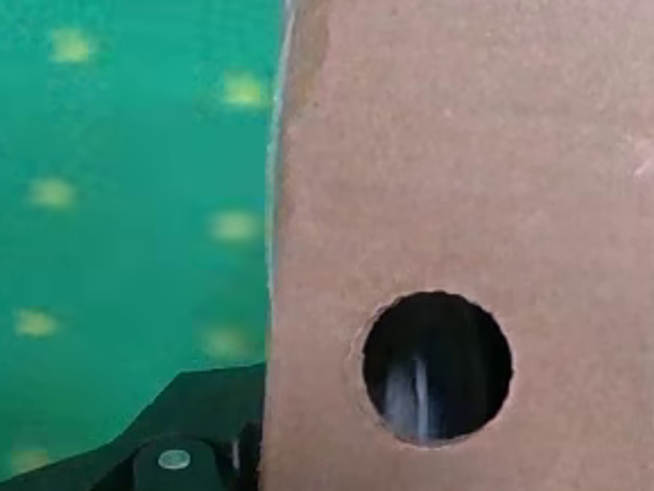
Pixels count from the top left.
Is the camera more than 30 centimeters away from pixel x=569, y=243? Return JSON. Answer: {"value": false}
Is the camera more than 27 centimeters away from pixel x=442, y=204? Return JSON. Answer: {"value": false}
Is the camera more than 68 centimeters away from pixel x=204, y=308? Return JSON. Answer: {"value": false}
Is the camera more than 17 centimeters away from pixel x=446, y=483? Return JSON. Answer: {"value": false}
